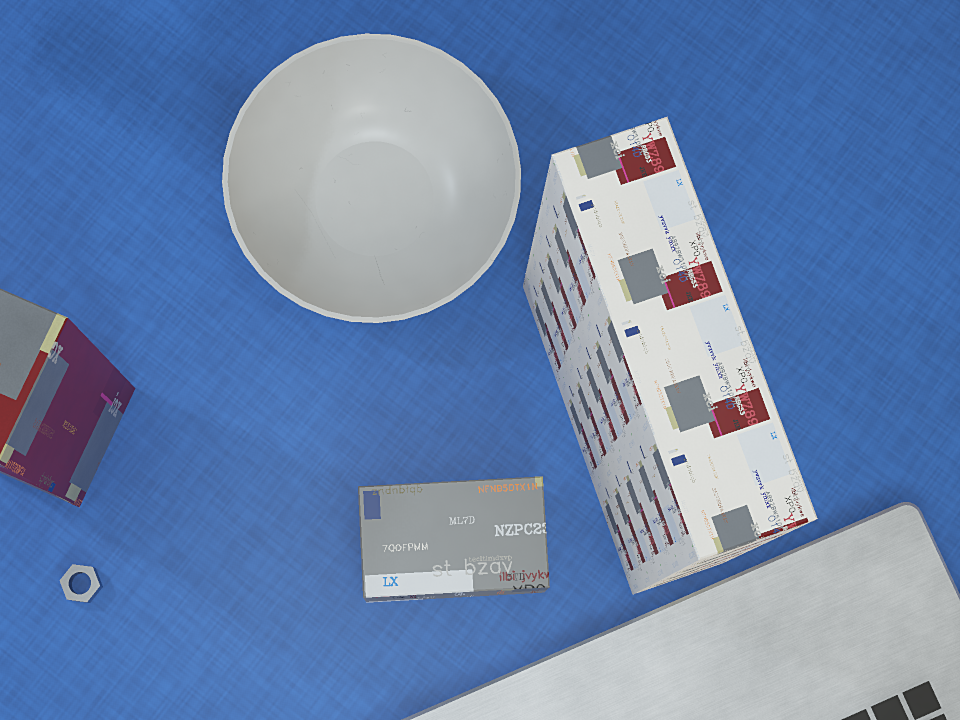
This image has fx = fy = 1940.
Distance from the nut at pixel 70,577 to the box at pixel 657,361? (Unit: inches) Number only. -> 16
Which one is deeper in the image, the box at pixel 657,361 or the nut at pixel 70,577? -> nut
How far into the scene is the surface at 160,607, counting from the camera? (Unit: inches) Number only. -> 42
